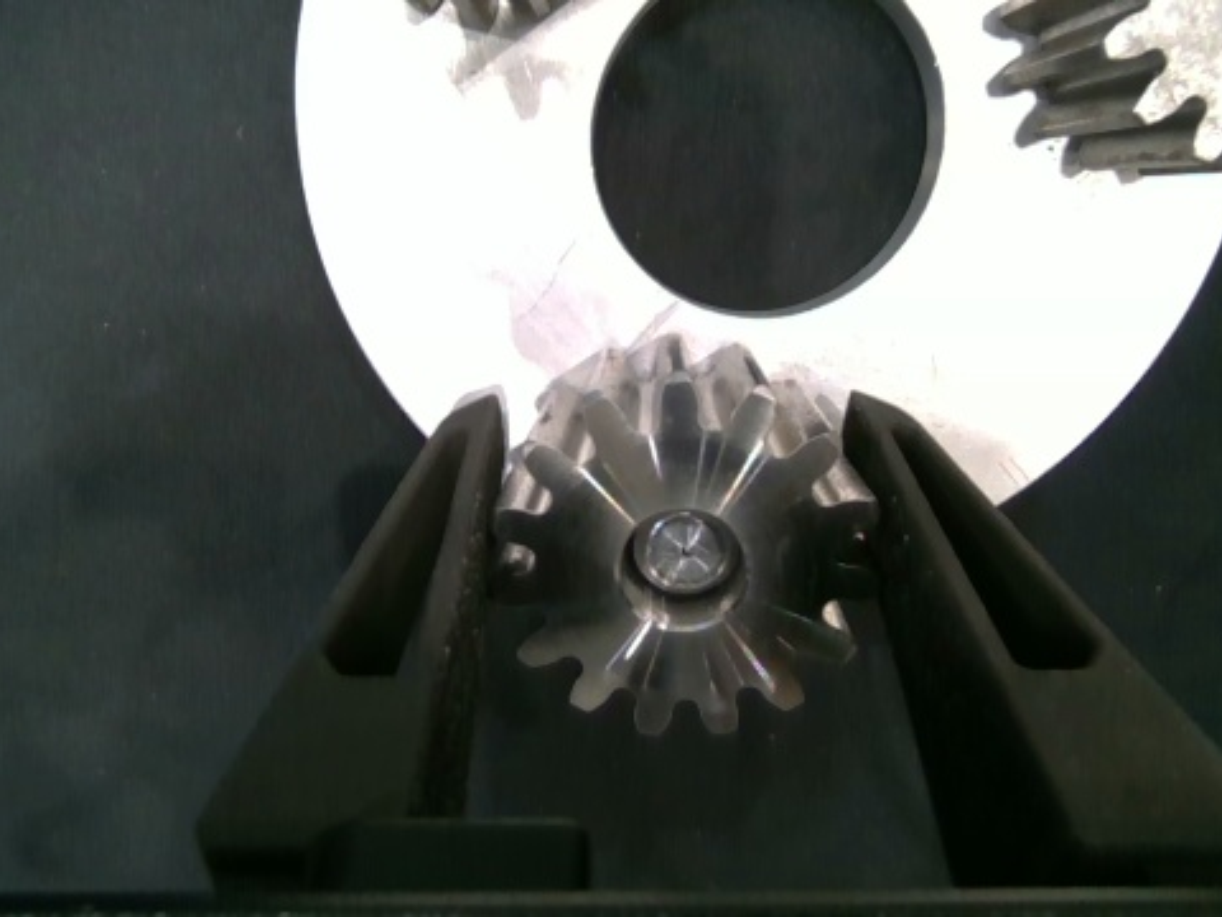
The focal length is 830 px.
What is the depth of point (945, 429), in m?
0.131
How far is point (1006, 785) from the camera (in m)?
0.073
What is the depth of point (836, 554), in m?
0.103
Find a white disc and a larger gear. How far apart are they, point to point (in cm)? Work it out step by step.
White disc: at (1004, 329), depth ~ 12.6 cm
Larger gear: at (688, 508), depth ~ 10.1 cm
Offset across the image ~ 5.8 cm
Depth offset = 12.6 - 10.1 = 2.5 cm
Distance = sqrt(offset across the image**2 + depth offset**2) = sqrt(5.8**2 + 2.5**2) = 6.3 cm
